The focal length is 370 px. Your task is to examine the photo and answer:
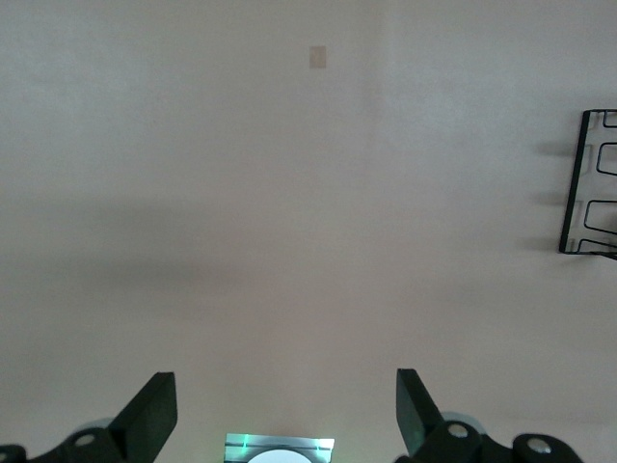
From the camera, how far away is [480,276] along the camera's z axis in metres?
0.621

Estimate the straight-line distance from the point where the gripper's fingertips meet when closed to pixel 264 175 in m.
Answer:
0.436

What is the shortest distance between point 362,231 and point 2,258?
1.853ft

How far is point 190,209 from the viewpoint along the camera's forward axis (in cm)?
57.4

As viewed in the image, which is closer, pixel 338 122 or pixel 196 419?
pixel 338 122

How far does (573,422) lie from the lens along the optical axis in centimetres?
69.5

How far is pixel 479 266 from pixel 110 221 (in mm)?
595

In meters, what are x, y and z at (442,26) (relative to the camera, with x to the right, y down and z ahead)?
(0.187, -0.299, 0.530)

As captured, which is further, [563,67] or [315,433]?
[315,433]

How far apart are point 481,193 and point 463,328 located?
9.17 inches

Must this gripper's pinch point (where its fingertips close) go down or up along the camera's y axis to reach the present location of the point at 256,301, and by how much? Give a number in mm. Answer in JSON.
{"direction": "down", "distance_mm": 46}

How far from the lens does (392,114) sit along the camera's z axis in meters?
0.555

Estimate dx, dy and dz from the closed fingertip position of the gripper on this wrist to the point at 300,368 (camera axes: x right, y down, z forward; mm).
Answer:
(-9, 168, 482)

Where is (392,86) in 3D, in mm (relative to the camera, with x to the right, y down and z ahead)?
(119, -219, 546)

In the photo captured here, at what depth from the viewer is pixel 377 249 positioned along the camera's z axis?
60.2 cm

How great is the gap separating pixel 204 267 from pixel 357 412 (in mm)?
376

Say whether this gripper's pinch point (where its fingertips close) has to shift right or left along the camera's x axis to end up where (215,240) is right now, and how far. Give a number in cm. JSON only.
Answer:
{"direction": "left", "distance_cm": 14.1}

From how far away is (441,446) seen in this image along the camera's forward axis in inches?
3.84

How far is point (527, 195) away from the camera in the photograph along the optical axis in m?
0.592

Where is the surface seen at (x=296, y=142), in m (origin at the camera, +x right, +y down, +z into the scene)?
(-0.022, -0.139, 0.558)

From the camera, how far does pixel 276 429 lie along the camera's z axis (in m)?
0.673

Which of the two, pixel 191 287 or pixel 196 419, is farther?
pixel 196 419

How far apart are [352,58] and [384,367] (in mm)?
503

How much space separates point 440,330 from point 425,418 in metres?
0.568

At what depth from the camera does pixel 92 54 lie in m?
0.519
